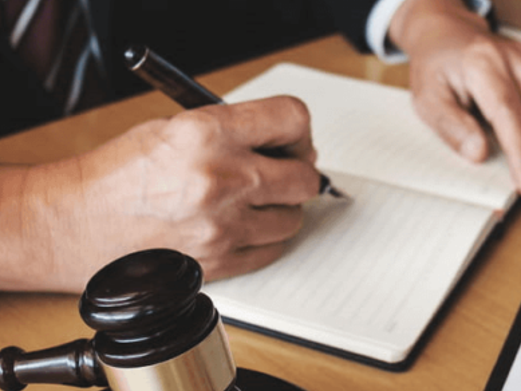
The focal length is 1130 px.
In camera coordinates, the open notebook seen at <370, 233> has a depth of 20.4 in.
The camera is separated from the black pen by 20.1 in.
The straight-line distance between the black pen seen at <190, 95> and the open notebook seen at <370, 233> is 4.1 in.
